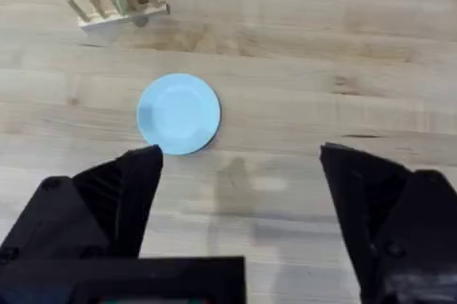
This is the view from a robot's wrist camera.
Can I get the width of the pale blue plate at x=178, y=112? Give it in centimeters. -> To grasp the pale blue plate at x=178, y=112, the gripper must open about 11.7 centimeters.
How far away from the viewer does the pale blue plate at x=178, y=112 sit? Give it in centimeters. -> From where the picture was taken, the pale blue plate at x=178, y=112 is about 48.4 centimeters away.
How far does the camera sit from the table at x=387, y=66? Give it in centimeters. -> The distance from the camera to the table at x=387, y=66 is 49.9 centimeters.
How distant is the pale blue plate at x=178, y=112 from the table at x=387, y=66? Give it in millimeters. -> Taking depth into account, the table at x=387, y=66 and the pale blue plate at x=178, y=112 are 304 millimeters apart.
